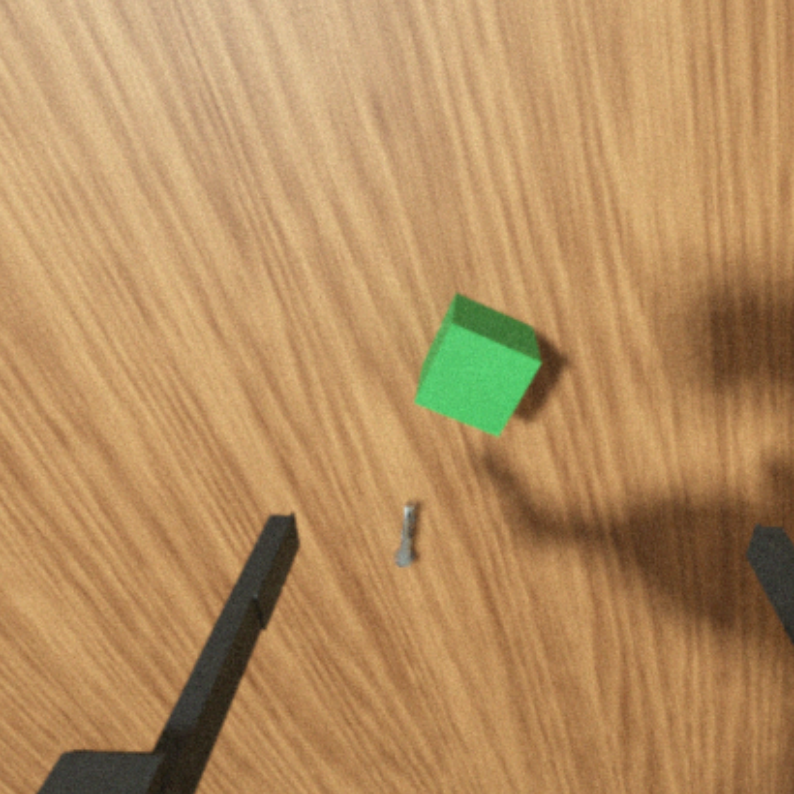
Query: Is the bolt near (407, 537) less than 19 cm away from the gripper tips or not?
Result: Yes.
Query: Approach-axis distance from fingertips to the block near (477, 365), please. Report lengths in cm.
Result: 6.6 cm.
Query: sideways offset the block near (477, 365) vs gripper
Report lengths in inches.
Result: Left: 0.5 in.
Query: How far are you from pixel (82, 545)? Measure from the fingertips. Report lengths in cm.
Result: 23.8 cm.
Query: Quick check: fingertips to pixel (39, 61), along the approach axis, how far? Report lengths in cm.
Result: 9.9 cm.
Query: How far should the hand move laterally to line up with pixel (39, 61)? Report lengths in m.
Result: Left: 0.149 m.
